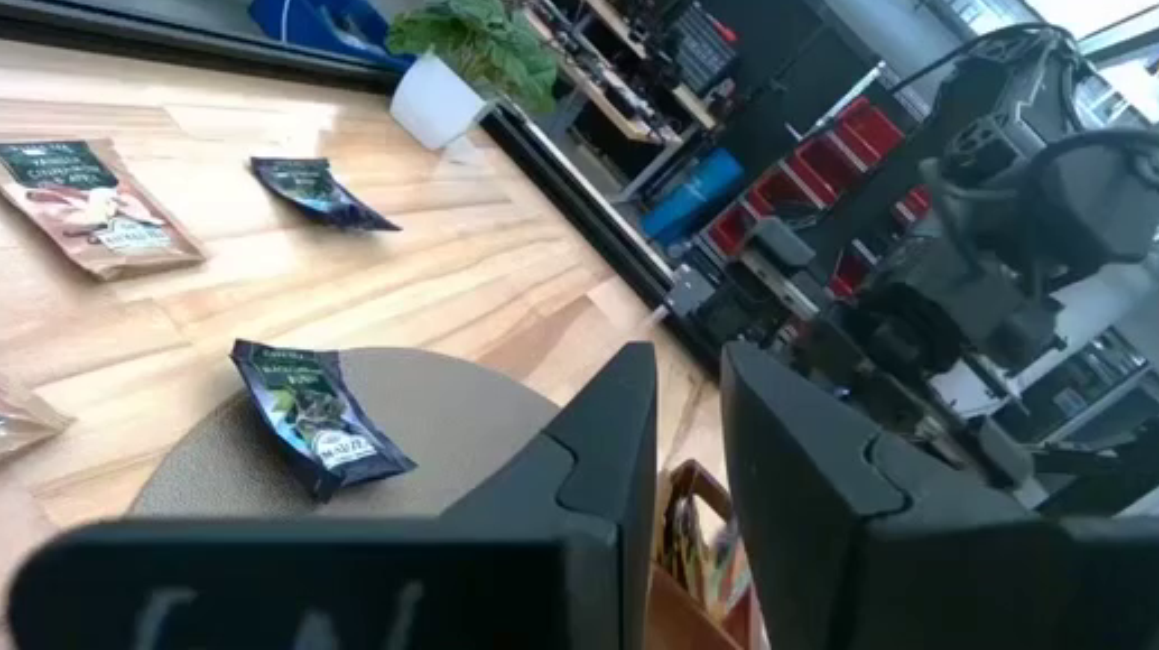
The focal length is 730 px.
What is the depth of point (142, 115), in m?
0.369
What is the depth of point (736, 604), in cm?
36.6
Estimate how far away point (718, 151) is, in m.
4.611
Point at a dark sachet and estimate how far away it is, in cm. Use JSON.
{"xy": [341, 451], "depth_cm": 29.2}
